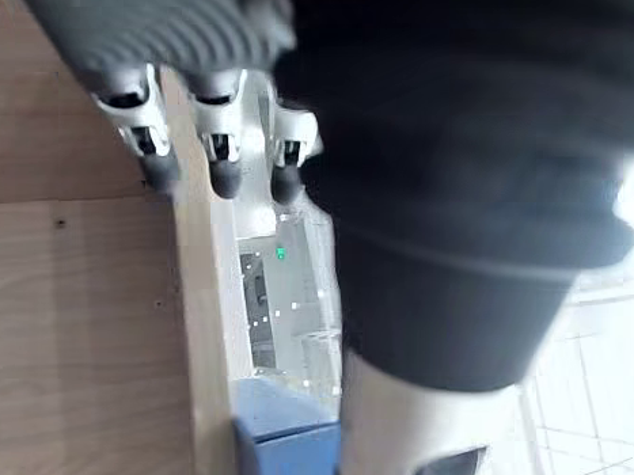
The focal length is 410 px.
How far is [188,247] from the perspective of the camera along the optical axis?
0.137m

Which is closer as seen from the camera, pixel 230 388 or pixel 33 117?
pixel 230 388

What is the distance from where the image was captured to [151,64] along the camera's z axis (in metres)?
0.093

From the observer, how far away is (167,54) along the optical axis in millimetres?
87

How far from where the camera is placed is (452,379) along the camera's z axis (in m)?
0.060

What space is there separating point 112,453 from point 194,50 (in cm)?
36.8

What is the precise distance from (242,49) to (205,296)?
7.8 centimetres

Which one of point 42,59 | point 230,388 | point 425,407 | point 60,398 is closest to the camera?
point 425,407

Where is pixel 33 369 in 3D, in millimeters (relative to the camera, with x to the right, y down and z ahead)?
(-249, 115, 329)

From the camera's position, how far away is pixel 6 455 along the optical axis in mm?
305

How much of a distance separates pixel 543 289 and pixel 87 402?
0.385 m

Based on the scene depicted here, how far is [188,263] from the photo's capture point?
0.134 metres

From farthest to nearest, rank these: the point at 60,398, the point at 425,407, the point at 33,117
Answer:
the point at 60,398
the point at 33,117
the point at 425,407

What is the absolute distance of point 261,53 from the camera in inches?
3.35

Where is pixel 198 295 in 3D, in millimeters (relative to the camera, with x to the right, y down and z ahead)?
(-40, 19, 132)

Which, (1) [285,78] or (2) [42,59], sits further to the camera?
(2) [42,59]

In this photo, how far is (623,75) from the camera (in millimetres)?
49

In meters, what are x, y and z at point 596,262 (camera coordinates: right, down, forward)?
(0.042, 0.004, 0.065)

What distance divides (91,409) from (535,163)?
1.297 feet

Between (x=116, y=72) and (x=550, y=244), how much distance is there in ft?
0.325

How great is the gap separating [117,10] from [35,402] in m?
0.373

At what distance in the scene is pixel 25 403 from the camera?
1.050 ft

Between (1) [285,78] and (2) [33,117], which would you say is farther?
(2) [33,117]
